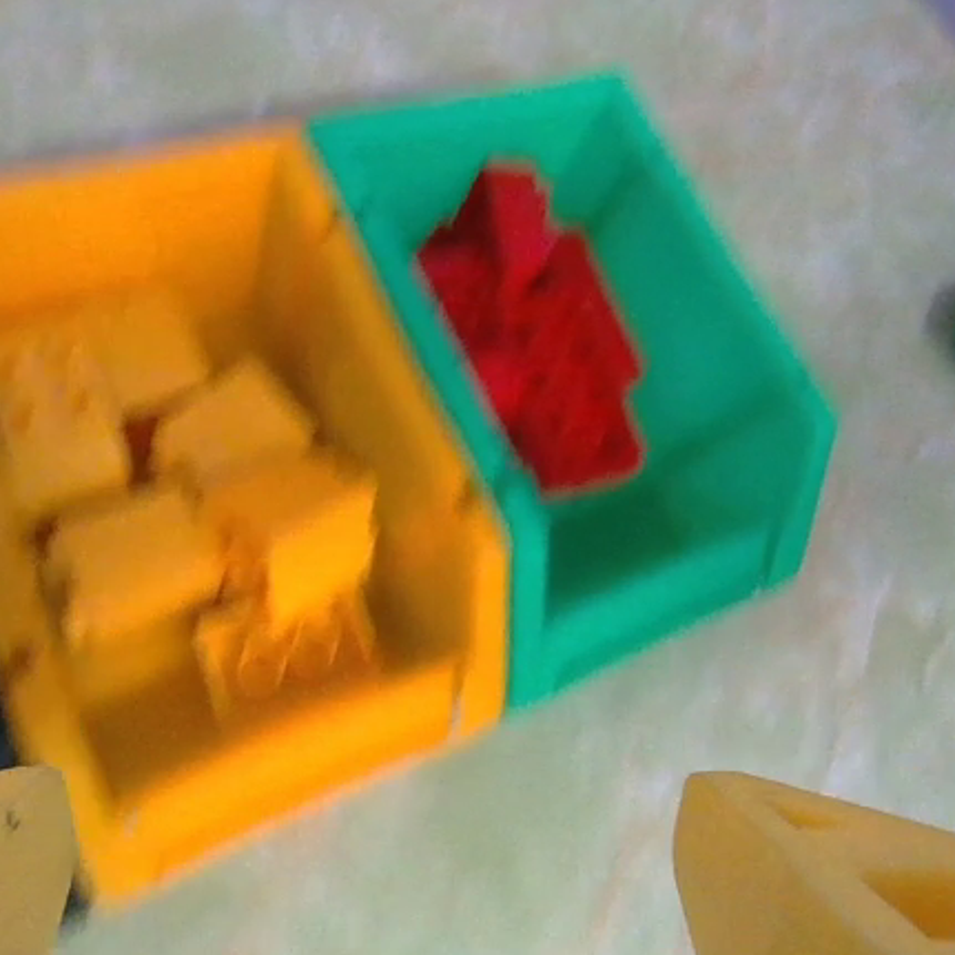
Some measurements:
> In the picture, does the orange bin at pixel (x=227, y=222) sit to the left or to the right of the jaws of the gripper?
left
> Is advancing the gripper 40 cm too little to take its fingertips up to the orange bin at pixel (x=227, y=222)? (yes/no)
no
